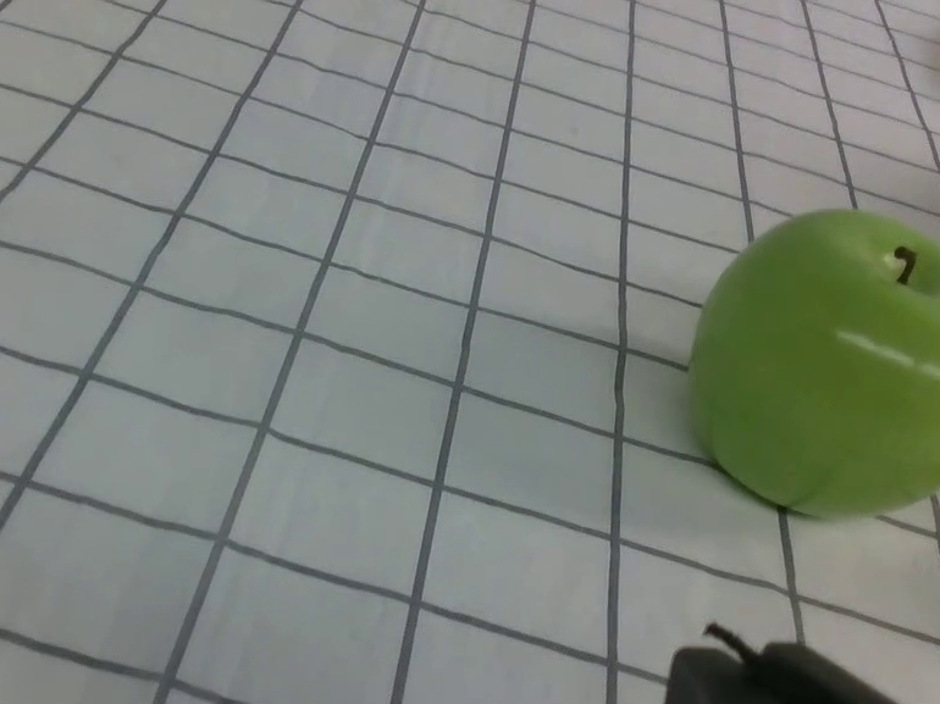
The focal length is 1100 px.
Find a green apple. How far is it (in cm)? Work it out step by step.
Location: (858, 345)
Opposite edges: (776, 503), (924, 237)
Span in the image = sqrt((924 - 776)**2 + (503 - 237)**2) = 304 px
True span ~ 7.7 cm
Distance = focal length * true span / span in the image = 1100 * 7.7 / 304 = 27.9 cm
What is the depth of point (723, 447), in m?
0.30
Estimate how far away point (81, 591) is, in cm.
24.2
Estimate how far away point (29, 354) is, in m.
0.29
